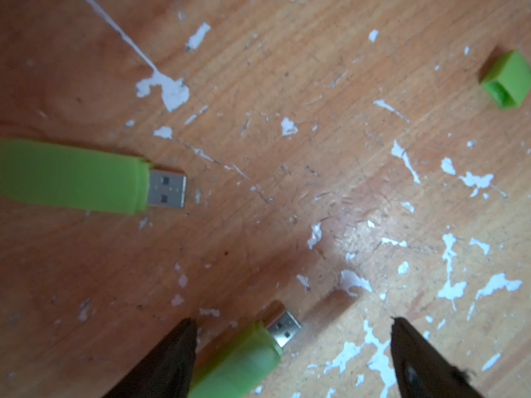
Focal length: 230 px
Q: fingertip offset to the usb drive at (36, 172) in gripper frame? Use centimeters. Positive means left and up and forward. [+7.8, +6.3, +0.3]
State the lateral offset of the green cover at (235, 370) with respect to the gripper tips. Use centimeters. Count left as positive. +2.3
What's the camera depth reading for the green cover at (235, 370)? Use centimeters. 9.3
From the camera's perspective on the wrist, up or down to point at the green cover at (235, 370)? down
